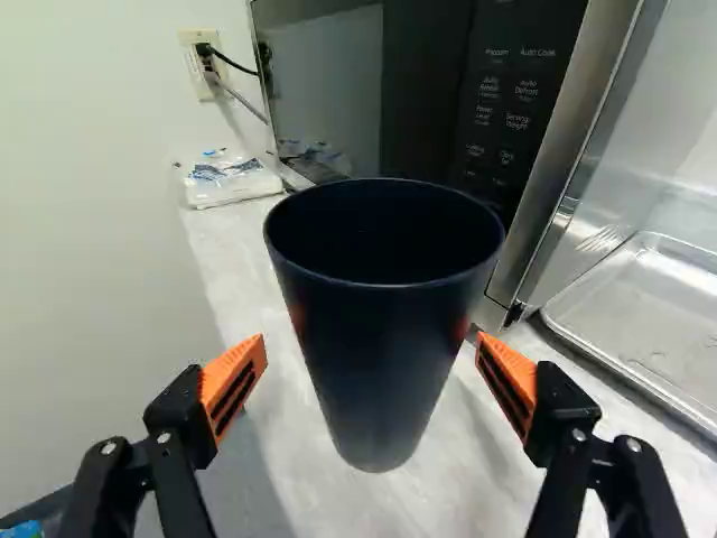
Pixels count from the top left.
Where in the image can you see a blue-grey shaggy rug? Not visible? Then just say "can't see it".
can't see it

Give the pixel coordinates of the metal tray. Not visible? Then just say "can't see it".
(x=655, y=332)

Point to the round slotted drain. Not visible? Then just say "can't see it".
can't see it

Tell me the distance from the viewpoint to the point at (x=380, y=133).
25.2 centimeters

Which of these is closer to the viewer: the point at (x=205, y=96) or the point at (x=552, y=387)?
the point at (x=552, y=387)

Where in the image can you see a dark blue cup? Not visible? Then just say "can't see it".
(x=380, y=349)

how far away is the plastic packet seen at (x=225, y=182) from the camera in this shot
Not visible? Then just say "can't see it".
50.8 centimeters

